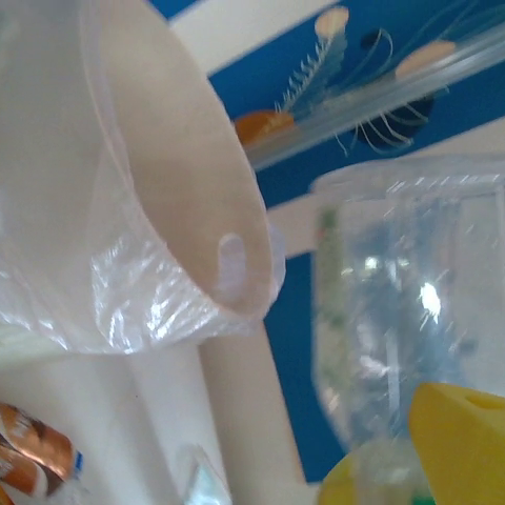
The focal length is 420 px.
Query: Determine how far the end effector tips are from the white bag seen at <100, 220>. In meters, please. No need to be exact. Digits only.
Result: 0.13
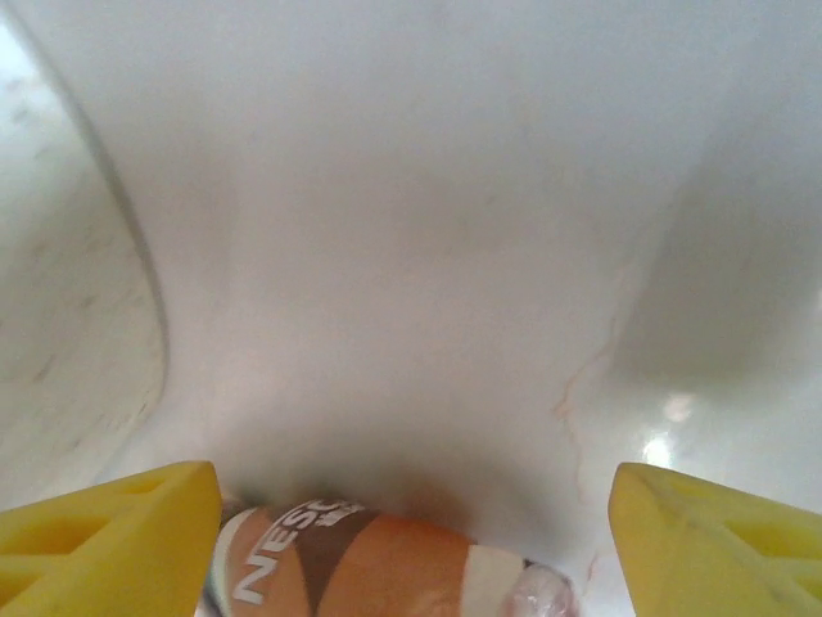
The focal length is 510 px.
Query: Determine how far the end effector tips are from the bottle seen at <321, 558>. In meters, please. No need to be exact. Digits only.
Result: 0.04
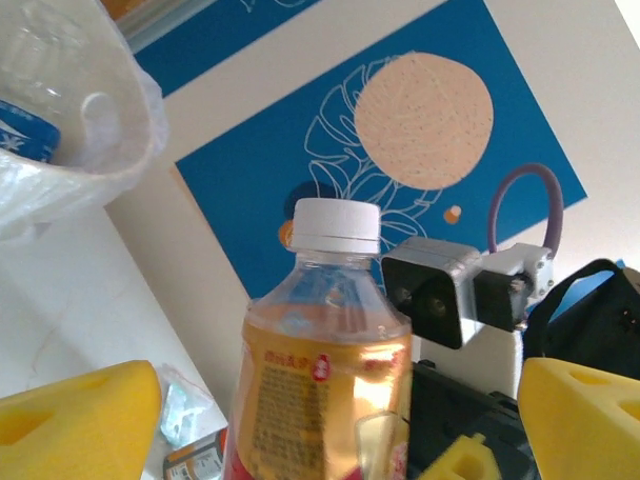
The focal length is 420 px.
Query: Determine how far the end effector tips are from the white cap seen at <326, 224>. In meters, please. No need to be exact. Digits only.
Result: 0.06
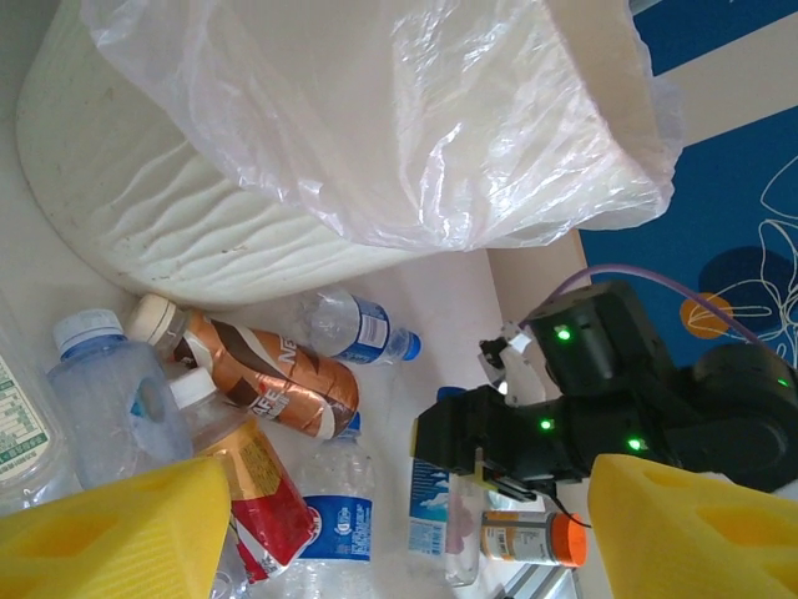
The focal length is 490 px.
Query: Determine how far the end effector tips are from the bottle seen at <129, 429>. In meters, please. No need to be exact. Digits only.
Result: 0.21
